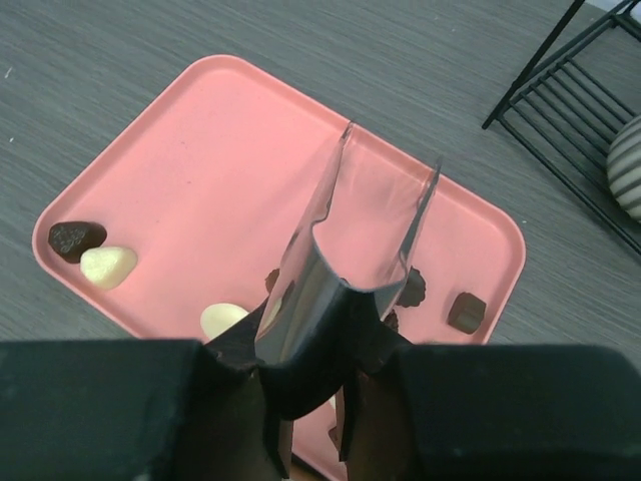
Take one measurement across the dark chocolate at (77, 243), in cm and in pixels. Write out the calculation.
Physical size ≈ 2.8 cm
Edge pixels: (77, 221), (77, 263)
Apparent size = 263 − 221 = 42 px
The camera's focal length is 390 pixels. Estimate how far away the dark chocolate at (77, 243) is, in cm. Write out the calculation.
Depth = focal length × physical size / apparent size = 390 × 2.8 / 42 = 26.0 cm
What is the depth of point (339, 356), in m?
0.080
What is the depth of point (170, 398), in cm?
3.4
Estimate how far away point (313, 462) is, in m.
0.239
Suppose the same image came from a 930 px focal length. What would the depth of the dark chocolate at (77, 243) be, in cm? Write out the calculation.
Depth = focal length × physical size / apparent size = 930 × 2.8 / 42 = 62.0 cm
